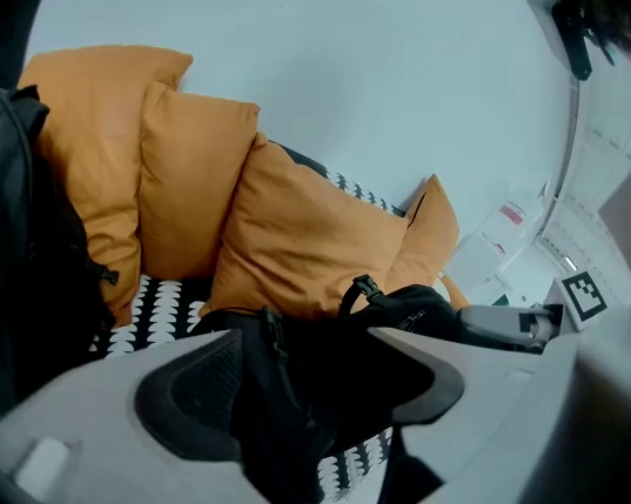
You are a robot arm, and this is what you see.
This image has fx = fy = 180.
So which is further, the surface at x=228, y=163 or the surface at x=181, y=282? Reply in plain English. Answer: Looks like the surface at x=181, y=282.
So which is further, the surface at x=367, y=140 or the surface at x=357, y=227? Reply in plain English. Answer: Looks like the surface at x=367, y=140.
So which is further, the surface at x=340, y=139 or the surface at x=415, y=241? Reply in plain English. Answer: Looks like the surface at x=415, y=241.
